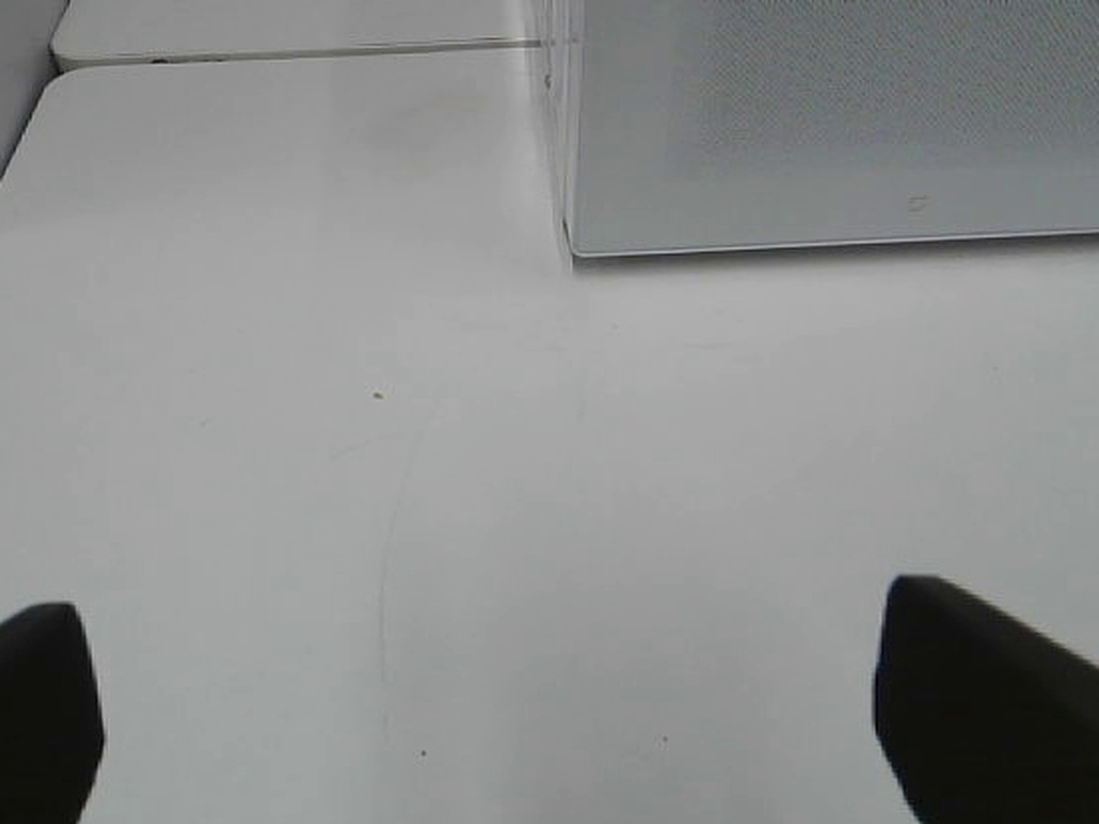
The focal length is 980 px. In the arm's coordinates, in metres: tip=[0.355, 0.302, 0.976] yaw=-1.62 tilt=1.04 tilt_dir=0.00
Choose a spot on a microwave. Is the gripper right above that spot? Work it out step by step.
Microwave: pixel (721, 124)
Spot straight below the gripper: below the image
Offset right in the image ≈ 0.102 m
Offset up in the image ≈ 0.366 m
Image right, in the arm's axes = (cos(yaw), sin(yaw)) = (cos(-1.62), sin(-1.62)) = (-0.049, -0.999)
Image up, in the arm's axes = (-sin(yaw), cos(yaw)) = (0.999, -0.049)
Move = offset right × image right + offset up × image up = 0.102 × (-0.049, -0.999) + 0.366 × (0.999, -0.049) = (0.361, -0.120) m
Target = tip + move = (0.355, 0.302) + (0.361, -0.120) = (0.716, 0.182) m
Length of the move = √(0.361² + (-0.120)²) = 0.380 m
Lined up (within 0.02 m)? 0.380 ≥ 0.02, so no
